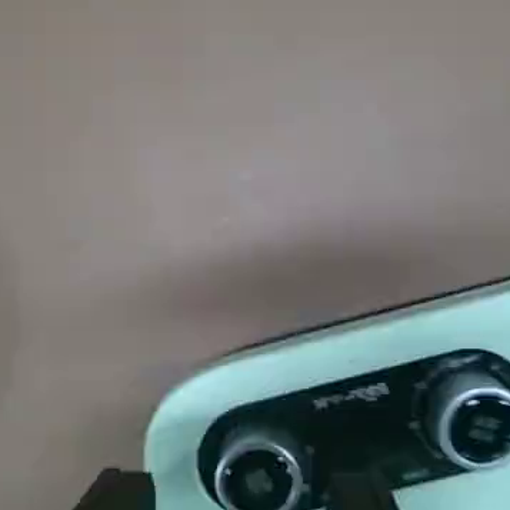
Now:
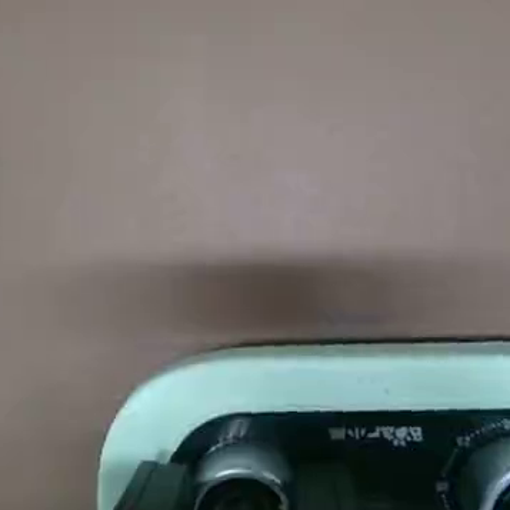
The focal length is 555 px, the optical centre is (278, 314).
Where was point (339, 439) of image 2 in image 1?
[323, 407]
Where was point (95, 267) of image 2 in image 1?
[105, 317]
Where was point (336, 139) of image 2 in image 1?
[272, 167]
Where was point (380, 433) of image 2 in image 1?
[354, 395]
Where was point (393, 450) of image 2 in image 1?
[367, 406]
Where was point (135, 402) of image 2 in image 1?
[159, 419]
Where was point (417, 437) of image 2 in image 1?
[384, 391]
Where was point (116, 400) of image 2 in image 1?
[148, 420]
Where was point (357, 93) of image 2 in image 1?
[280, 126]
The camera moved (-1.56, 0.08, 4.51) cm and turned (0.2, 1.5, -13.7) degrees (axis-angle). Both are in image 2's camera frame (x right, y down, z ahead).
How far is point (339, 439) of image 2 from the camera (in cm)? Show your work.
Match in image 1: (323, 407)
Lens distortion: small
Without the rotation = (323, 407) rotated by (-0.2, -1.5, 13.7) degrees = (285, 415)
Disparity in x = 285 - 339 = -54 px
Pixels from centre = 285 - 278 = 7 px
Depth = (focal length × move right - pixels from centre × move ahead) / disparity = (555 × (-1.56) - 7 × 4.51) / (-54) = (-865.8 - 31.57) / (-54) = -897.37 / (-54) = 16.6 cm
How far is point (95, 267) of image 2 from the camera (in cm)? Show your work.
Match in image 1: (105, 317)
Lens distortion: small
Without the rotation = (105, 317) rotated by (-0.2, -1.5, 13.7) degrees = (93, 276)
Disparity in y = 276 - 267 = 9 px, too small to triangulate
Estimated depth ≈ 22.5 cm
